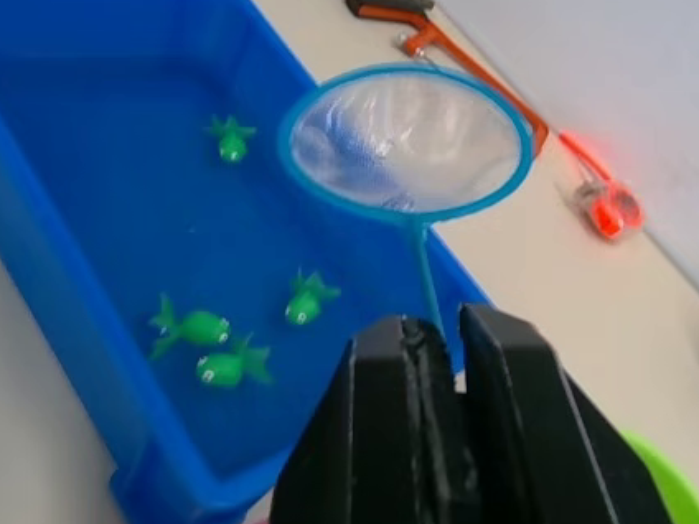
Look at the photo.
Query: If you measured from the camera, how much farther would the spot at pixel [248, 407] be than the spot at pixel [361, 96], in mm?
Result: Around 95 millimeters
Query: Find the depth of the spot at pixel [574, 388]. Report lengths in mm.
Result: Around 68 millimeters
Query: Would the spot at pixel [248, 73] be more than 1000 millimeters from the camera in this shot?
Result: No
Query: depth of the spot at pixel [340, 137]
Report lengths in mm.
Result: Around 198 millimeters
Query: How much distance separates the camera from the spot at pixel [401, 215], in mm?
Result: Around 186 millimeters
